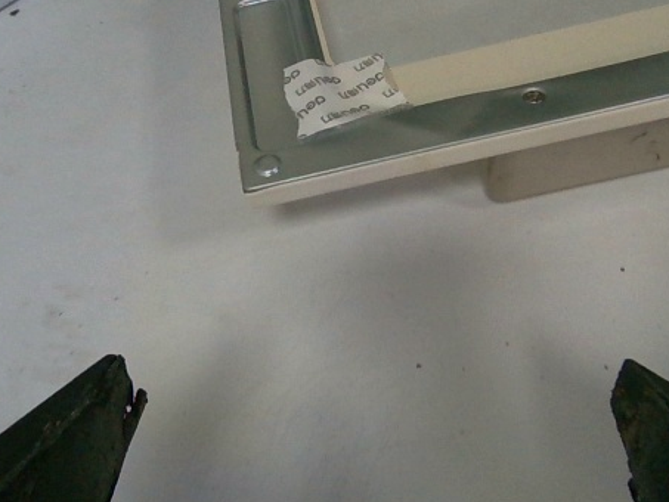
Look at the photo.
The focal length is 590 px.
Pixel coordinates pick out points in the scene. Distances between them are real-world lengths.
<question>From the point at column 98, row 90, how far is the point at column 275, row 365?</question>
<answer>15.7 cm.</answer>
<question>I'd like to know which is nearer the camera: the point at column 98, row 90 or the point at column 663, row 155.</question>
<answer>The point at column 663, row 155.</answer>
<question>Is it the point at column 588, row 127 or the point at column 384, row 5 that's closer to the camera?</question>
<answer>The point at column 588, row 127.</answer>
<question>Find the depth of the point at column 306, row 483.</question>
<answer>15.4 cm.</answer>
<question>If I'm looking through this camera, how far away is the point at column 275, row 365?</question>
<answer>17.4 cm.</answer>
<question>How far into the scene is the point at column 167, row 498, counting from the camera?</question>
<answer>15.5 cm.</answer>
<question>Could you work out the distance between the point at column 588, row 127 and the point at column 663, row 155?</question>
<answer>4.9 cm.</answer>
